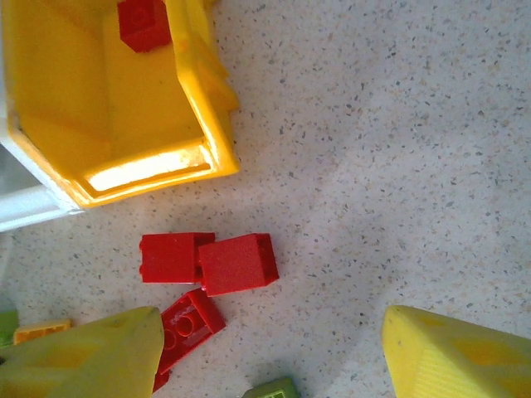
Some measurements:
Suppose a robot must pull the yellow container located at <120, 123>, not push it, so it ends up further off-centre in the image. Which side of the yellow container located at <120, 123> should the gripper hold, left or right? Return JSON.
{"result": "left"}
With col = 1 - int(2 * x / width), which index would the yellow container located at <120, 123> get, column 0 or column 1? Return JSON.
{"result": "column 1"}
